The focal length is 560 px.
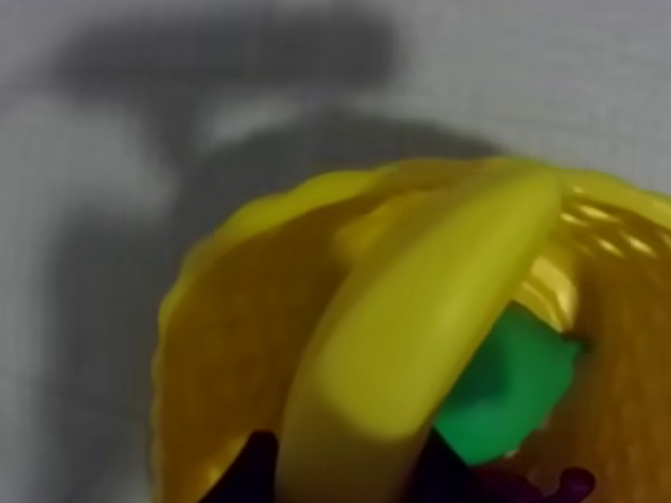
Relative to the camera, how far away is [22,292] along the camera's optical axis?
0.910 ft

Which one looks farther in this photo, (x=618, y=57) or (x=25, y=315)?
(x=25, y=315)

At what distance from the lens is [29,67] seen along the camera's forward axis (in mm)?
259

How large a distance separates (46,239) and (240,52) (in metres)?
0.141

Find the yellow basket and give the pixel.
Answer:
(221,379)

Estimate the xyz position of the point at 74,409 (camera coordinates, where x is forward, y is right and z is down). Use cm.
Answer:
(28.6, -14.9, 9.0)

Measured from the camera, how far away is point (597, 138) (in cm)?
23.4

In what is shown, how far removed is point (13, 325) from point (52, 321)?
29 mm

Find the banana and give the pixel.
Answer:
(422, 334)

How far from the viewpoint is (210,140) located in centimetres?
25.9

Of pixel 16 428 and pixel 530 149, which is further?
pixel 16 428

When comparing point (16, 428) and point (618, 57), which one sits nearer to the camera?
point (618, 57)

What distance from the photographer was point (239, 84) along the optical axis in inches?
10.03

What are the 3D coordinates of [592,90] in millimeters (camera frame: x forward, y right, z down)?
(232, 119, -75)

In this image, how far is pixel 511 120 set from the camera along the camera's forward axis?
0.787 ft

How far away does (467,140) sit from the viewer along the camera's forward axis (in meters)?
0.244

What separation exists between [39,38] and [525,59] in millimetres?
249

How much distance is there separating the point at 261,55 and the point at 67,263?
5.79 inches

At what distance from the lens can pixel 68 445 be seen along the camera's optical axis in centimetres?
29.0
